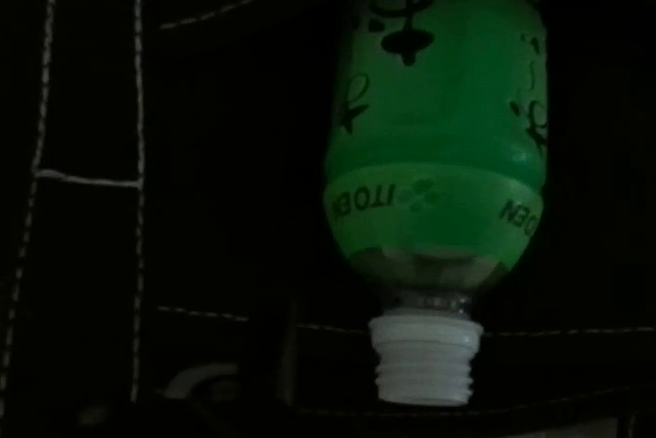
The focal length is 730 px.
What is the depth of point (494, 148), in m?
0.18
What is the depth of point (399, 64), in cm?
18.9
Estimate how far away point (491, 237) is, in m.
0.18
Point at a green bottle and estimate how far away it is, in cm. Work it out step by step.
Location: (445, 109)
Opposite edges: (323, 171), (546, 179)
Span in the image = sqrt((546 - 323)**2 + (179 - 171)**2) = 223 px
True span ~ 5.8 cm
Depth = focal length * true span / span in the image = 730 * 5.8 / 223 = 19.0 cm
